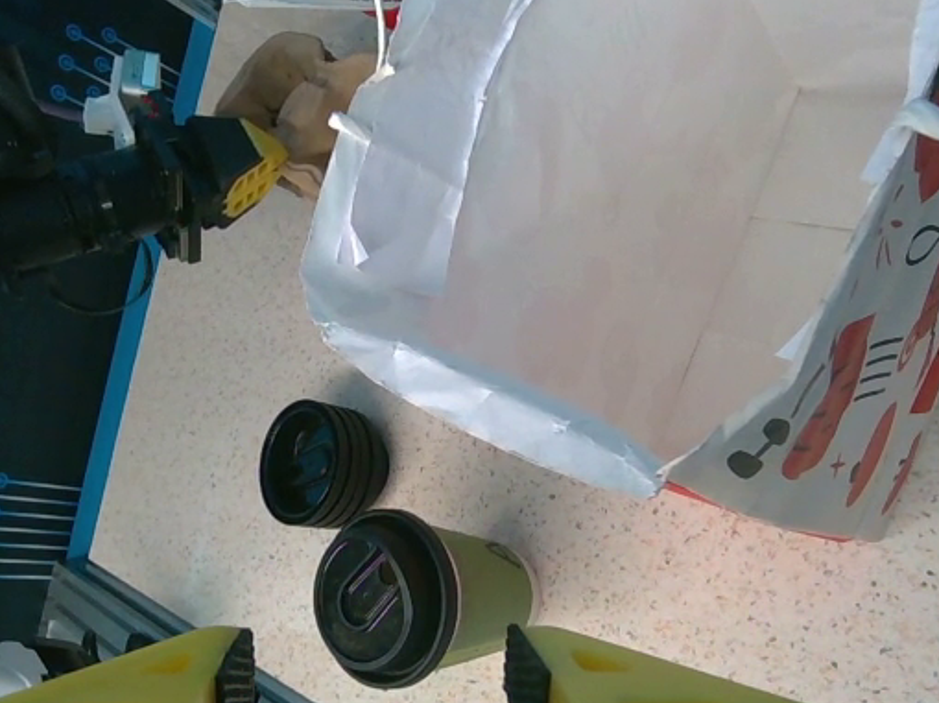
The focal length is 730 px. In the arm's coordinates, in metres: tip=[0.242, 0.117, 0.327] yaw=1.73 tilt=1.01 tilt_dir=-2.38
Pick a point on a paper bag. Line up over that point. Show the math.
Paper bag: pixel (593, 207)
Where the gripper would land: (864, 628)
Offset right in the picture ≈ -0.043 m
Offset up in the picture ≈ 0.169 m
Picture right, in the arm's axes = (cos(yaw), sin(yaw)) = (cos(1.73), sin(1.73)) = (-0.159, 0.987)
Picture up, in the arm's axes = (-sin(yaw), cos(yaw)) = (-0.987, -0.159)
Move = offset right × picture right + offset up × picture up = -0.043 × (-0.159, 0.987) + 0.169 × (-0.987, -0.159) = (-0.160, -0.069) m
Target = tip + move = (0.242, 0.117) + (-0.160, -0.069) = (0.082, 0.048) m
Distance to move = √((-0.160)² + (-0.069)²) = 0.174 m
Already lined up (within 0.02 m)? 0.174 ≥ 0.02, so no
